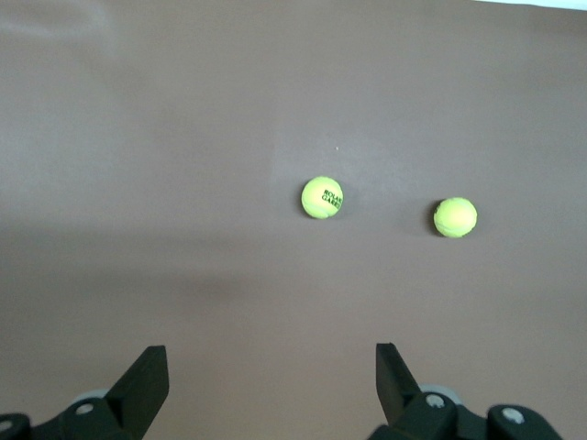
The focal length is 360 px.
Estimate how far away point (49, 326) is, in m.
0.62
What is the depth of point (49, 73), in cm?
58.5
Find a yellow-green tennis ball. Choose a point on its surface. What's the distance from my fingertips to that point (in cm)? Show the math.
Where the fingertips would meet: pixel (272, 350), depth ≈ 16.4 cm
Yellow-green tennis ball: pixel (455, 215), depth ≈ 57.6 cm
Forward = object depth - fingertip depth = 57.6 - 16.4 = 41.2 cm
Right of the fingertips ≈ 27.1 cm
Down from the fingertips ≈ -6.9 cm
Total distance = √(forward² + right² + down²) = √(41.2² + 27.1² + (-6.9)²) = 49.8 cm
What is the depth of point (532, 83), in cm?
61.4
